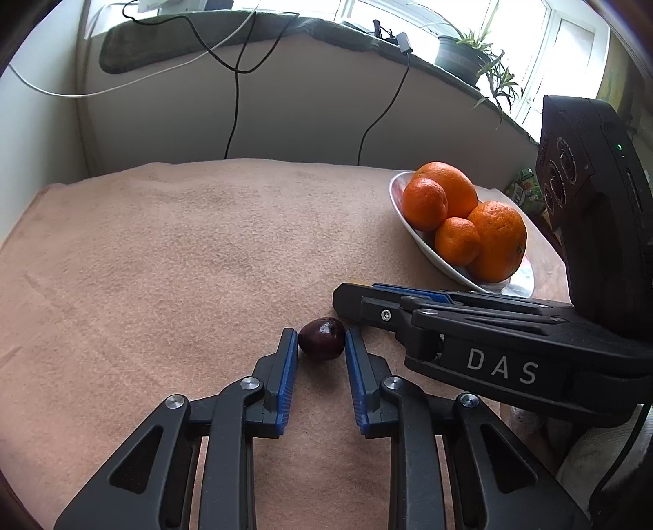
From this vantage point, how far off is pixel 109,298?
0.114 m
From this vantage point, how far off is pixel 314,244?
0.184 m
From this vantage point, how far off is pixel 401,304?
0.098 m
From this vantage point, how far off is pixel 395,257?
0.198 m
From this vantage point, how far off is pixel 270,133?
0.352 m
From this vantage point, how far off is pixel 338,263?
0.177 m
